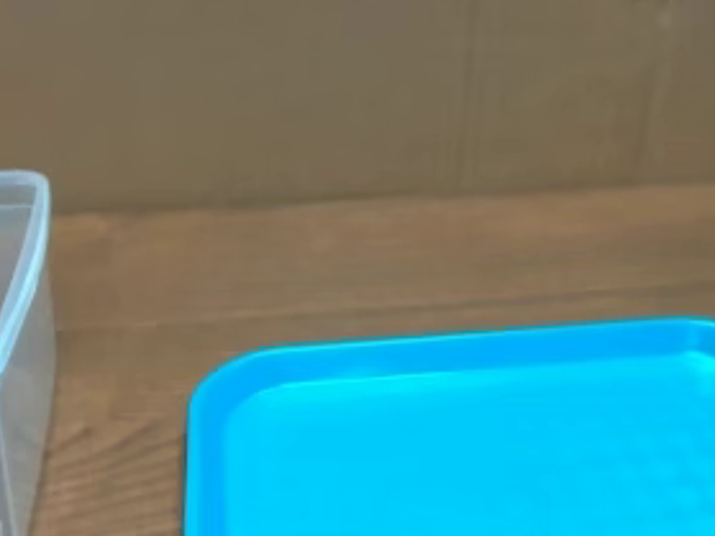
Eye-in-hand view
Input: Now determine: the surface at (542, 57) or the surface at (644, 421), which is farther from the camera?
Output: surface at (542, 57)
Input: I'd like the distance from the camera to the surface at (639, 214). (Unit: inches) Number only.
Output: 24.1
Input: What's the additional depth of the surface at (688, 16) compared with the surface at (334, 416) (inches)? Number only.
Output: 8.8
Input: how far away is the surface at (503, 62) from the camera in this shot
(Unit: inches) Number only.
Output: 23.9
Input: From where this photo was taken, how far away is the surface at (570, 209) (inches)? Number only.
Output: 24.4
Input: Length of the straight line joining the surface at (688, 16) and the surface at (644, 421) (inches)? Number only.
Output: 13.9
